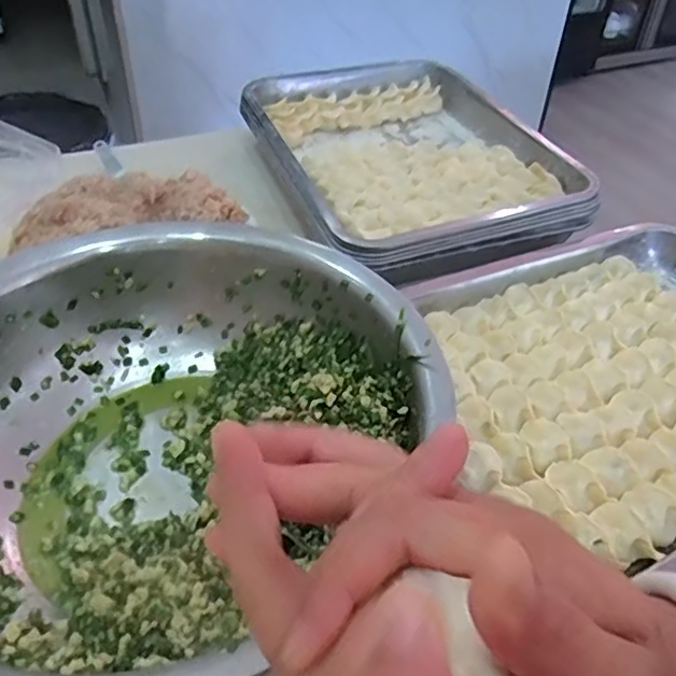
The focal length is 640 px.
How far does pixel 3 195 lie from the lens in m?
0.606

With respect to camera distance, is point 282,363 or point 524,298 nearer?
point 282,363

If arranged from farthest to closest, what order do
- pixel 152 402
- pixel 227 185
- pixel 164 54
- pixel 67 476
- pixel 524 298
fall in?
pixel 164 54 > pixel 227 185 > pixel 524 298 > pixel 152 402 > pixel 67 476

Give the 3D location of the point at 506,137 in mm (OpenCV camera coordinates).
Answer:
(200, -239, 738)

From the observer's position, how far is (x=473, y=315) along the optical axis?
561mm

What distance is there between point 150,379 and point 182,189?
201 millimetres

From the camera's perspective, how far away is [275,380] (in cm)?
46.5

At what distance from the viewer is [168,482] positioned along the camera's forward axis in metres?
0.457

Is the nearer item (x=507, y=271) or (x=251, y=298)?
(x=251, y=298)

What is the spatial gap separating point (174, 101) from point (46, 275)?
4.962ft

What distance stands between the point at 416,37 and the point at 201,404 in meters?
1.804

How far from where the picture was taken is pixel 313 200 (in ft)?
2.020

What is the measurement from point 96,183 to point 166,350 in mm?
200

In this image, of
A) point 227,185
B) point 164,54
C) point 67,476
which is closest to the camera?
point 67,476

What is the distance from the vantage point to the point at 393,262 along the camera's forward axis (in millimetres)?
569

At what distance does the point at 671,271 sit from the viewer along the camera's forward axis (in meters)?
0.634

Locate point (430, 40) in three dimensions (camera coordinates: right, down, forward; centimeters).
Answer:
(29.2, -94.6, 197.5)

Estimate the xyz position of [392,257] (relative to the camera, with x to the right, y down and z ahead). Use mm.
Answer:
(49, -72, 568)

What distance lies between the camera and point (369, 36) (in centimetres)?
193.4

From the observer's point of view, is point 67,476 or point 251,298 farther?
point 251,298

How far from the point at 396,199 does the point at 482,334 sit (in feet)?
0.599

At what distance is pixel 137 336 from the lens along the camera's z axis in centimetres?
52.6

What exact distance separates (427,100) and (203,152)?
30.2 cm
